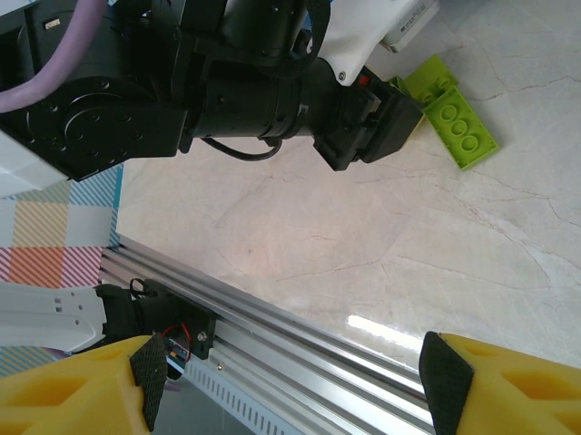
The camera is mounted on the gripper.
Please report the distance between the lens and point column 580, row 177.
About 241 millimeters.
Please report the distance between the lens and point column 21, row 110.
About 149 millimeters.
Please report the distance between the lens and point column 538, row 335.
About 252 millimeters.
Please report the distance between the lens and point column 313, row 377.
About 383 millimeters.
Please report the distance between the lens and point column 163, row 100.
About 179 millimeters.
